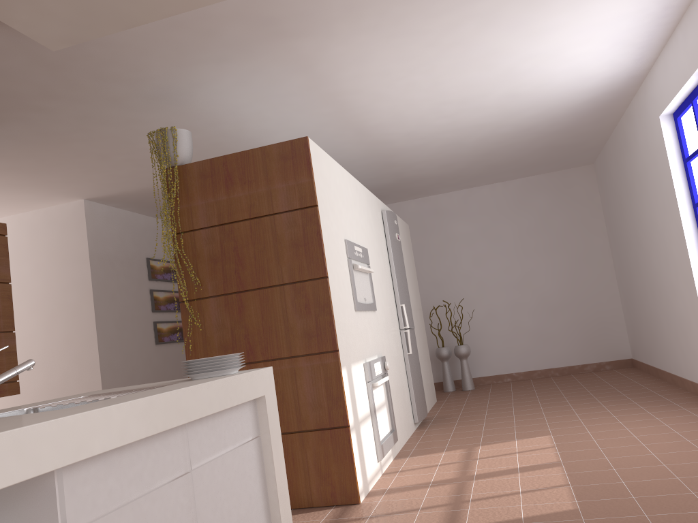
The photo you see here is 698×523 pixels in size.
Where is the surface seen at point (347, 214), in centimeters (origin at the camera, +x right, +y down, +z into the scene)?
(-1, -32, 402)

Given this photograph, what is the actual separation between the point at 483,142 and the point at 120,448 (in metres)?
4.98

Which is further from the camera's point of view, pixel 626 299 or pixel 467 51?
pixel 626 299

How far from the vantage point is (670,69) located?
4105 mm

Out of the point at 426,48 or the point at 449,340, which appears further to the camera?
the point at 449,340

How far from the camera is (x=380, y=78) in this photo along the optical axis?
156 inches

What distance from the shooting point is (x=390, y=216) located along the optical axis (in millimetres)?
5374

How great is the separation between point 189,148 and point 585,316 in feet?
18.1

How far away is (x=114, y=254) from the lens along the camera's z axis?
605 centimetres

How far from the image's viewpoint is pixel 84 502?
4.39ft

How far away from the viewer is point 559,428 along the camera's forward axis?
4285mm

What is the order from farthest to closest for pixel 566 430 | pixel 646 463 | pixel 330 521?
pixel 566 430 → pixel 646 463 → pixel 330 521

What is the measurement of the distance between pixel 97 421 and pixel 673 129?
4.53m

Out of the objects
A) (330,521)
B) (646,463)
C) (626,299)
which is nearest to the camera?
(330,521)

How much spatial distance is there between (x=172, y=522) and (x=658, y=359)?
552 cm

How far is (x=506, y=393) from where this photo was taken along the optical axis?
646 centimetres

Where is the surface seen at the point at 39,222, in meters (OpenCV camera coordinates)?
(-2.99, -0.38, 5.84)

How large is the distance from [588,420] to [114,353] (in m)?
4.23

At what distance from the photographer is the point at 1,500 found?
1.32 meters

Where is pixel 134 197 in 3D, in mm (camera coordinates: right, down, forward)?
(-2099, -631, 5919)

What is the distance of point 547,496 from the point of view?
2826 millimetres

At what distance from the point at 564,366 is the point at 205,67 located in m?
5.73

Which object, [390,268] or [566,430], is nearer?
[566,430]
